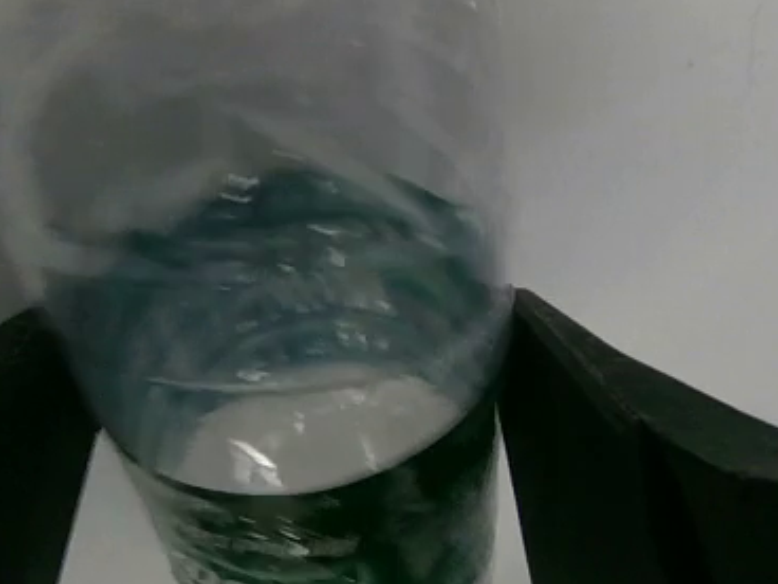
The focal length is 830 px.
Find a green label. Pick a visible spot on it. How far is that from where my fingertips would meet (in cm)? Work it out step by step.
Where the fingertips would meet: pixel (298, 299), depth: about 14.9 cm
Green label: pixel (339, 578), depth: about 11.8 cm
Forward = object depth - fingertip depth = 11.8 - 14.9 = -3.1 cm
Right of the fingertips: about 0.7 cm
Down from the fingertips: about 3.6 cm
Straight-line distance = sqrt(forward^2 + right^2 + down^2) = sqrt((-3.1)^2 + 0.7^2 + 3.6^2) = 4.8 cm
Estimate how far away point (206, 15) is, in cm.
12.8
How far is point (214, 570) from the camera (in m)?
0.120
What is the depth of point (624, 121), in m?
0.184
